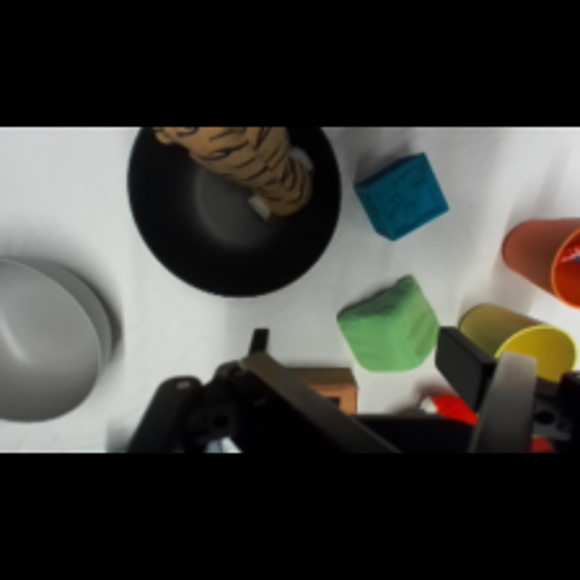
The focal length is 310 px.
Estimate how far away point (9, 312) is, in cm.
34.9
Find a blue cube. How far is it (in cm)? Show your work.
Position in the image: (405, 195)
Endpoints: (389, 170), (417, 225)
Apparent size = √((417 − 389)² + (225 − 170)²) = 62 px
Actual size ≈ 5.5 cm
Depth = focal length × actual size ÷ apparent size = 310 × 5.5 ÷ 62 = 27.5 cm
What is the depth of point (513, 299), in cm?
35.8
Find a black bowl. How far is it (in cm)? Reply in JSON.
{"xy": [203, 226], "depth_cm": 32.4}
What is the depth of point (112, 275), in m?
0.343
